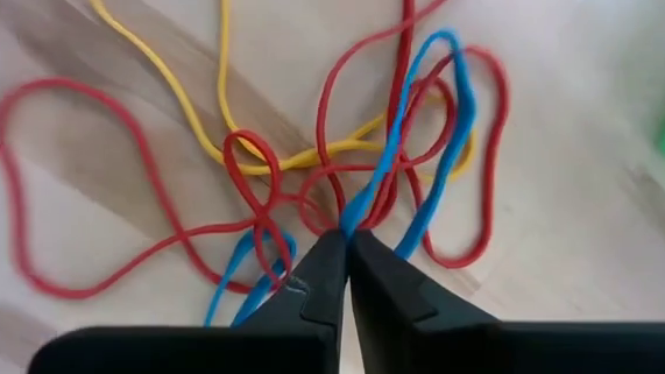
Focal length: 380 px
Please tell me the depth of the surface at column 431, row 281 as seen from the camera. Use centimetres. No need to be exact.
Answer:
8 centimeters
Not the pixel distance, the real one: how far is the surface at column 480, row 291 from the surface at column 62, row 198 (centimetres)? No need to be exact.
Answer:
15 centimeters
Estimate the true distance between the surface at column 84, row 227 and the surface at column 462, row 48. Use centimetres. No need to be exact.
Answer:
13 centimeters
Estimate, in the real 3D scene, the distance from the surface at column 431, row 281 to the surface at column 169, row 309. Use centimetres. No need to be exact.
Answer:
9 centimeters
I want the one farther from the camera, the surface at column 480, row 291 or the surface at column 84, row 227.
Answer:
The surface at column 480, row 291
Of the surface at column 62, row 198 and the surface at column 513, row 190, which has the smaller depth?
Answer:
The surface at column 62, row 198
From the camera, how far is the surface at column 169, row 309 (centimetres)? No need to be exact.
Answer:
13 centimeters
